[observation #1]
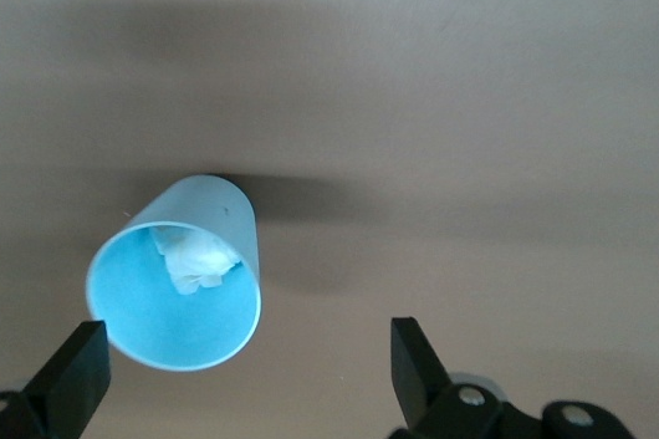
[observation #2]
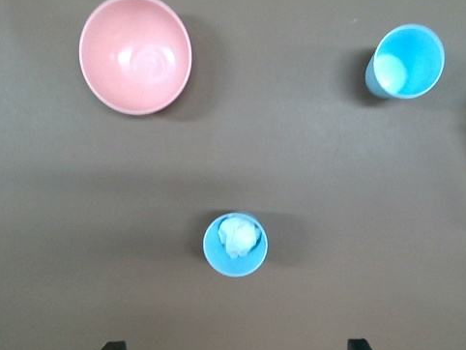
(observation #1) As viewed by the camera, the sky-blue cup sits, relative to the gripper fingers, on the left.
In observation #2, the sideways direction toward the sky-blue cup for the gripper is right.
